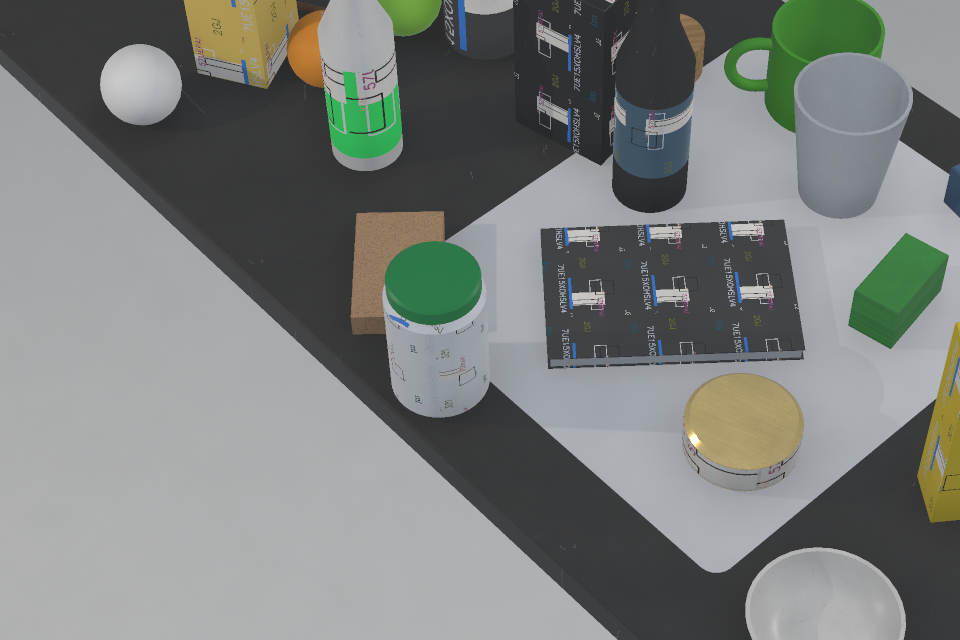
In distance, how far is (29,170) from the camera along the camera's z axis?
2.674 m

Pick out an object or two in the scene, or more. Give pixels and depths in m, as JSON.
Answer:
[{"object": "ball", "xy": [140, 84], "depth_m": 1.593}, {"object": "box", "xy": [898, 290], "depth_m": 1.449}]

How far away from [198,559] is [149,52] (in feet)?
2.731

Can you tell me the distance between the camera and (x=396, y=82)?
1.557m

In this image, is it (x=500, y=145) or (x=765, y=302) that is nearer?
(x=765, y=302)

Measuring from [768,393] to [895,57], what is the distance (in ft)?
4.835

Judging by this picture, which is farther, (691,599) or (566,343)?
(566,343)

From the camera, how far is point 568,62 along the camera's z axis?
153.4cm

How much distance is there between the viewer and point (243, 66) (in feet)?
5.423

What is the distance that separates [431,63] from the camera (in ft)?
5.510

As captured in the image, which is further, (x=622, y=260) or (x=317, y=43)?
(x=317, y=43)

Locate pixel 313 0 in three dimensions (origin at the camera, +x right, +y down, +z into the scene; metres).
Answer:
(-0.147, -0.283, 1.735)

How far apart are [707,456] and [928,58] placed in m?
1.535

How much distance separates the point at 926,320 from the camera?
1.485 m

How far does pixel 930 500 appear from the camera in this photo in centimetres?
136.5

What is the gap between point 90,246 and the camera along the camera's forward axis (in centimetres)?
258.3

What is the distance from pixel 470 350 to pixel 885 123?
0.397m

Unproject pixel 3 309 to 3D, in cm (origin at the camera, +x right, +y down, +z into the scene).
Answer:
(-61.2, -1.3, 251.9)
